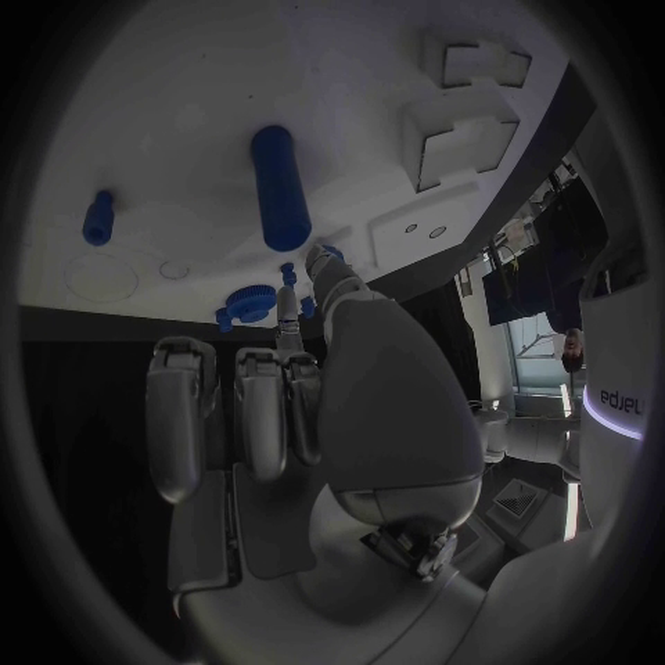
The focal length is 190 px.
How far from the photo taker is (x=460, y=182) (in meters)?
0.122

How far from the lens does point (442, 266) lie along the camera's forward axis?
376 mm

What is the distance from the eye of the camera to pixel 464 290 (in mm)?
2317

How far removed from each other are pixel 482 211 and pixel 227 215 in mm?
278

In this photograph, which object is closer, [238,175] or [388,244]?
[238,175]

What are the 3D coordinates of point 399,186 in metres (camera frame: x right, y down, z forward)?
(0.055, -0.090, 0.120)

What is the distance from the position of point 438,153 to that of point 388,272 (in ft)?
0.733

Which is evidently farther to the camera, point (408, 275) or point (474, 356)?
point (474, 356)

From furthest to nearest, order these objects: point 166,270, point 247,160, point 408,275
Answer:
point 408,275 → point 166,270 → point 247,160

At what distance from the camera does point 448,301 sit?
144.6 cm

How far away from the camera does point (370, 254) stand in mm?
209

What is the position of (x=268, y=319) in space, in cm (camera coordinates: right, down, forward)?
(-10.6, -1.8, 31.6)

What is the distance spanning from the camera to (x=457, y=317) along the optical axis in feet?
4.837

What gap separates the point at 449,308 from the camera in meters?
1.464

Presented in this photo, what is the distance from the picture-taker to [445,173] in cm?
8.7

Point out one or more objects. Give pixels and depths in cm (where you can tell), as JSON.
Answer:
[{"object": "cylinder", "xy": [281, 187], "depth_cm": 5.1}, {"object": "peg", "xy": [99, 218]}, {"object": "gear", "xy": [250, 304], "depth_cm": 19.4}, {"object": "board", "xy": [208, 112]}]

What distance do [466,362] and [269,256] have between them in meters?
1.841

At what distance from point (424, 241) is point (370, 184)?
12.6 centimetres
